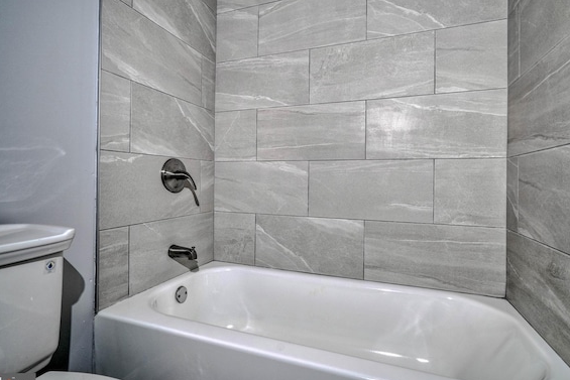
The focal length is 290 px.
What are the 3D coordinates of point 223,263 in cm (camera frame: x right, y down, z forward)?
(-38, 45, 183)

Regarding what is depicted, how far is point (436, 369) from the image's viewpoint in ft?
4.24

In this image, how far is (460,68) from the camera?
52.6 inches

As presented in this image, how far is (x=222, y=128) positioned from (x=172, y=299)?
1.01 metres

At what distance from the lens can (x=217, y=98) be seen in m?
1.85

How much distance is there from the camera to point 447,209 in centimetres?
138

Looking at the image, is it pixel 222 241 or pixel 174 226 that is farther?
pixel 222 241

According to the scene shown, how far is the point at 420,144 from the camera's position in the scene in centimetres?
142

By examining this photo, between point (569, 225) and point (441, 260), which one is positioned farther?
point (441, 260)

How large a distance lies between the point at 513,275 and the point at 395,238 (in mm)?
486

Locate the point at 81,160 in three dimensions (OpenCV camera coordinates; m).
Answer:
(-0.77, -0.11, 1.12)

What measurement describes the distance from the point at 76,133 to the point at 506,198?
180cm

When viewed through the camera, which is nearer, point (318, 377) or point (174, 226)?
point (318, 377)

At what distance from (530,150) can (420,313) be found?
2.71ft

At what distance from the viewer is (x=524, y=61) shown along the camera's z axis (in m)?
1.12

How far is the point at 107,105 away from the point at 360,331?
59.8 inches

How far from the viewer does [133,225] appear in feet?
4.35

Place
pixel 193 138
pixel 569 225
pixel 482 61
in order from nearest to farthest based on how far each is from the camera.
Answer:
pixel 569 225 → pixel 482 61 → pixel 193 138

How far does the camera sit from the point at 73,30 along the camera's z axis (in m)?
1.08

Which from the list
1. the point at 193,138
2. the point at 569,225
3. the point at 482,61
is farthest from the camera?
the point at 193,138

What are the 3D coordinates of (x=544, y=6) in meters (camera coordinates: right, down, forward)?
(0.87, -0.62, 0.96)

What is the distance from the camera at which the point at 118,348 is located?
1130mm

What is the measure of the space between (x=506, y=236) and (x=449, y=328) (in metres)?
0.48
